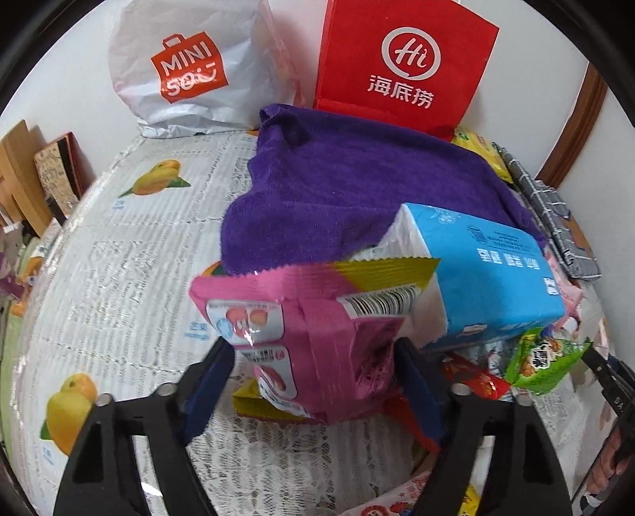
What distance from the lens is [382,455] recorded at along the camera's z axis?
10.5cm

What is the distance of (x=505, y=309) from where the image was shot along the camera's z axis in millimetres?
104

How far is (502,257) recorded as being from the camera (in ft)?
0.40

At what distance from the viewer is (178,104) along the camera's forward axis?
219mm

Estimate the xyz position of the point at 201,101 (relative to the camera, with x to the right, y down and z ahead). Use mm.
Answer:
(-140, -218, 224)

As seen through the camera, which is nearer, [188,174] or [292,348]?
[292,348]

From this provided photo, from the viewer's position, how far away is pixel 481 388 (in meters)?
0.10

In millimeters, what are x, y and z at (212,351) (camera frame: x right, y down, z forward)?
(-40, 30, 88)

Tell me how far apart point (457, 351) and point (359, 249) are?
10.6 cm

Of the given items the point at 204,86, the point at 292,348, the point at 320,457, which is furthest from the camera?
the point at 204,86

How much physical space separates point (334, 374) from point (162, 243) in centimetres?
16.2

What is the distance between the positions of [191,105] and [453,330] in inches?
13.83

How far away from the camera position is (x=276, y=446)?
104mm

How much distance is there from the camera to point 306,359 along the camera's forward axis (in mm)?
77

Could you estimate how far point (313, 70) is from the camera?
0.30 m

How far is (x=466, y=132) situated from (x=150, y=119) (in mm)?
518

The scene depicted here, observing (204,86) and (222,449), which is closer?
(222,449)
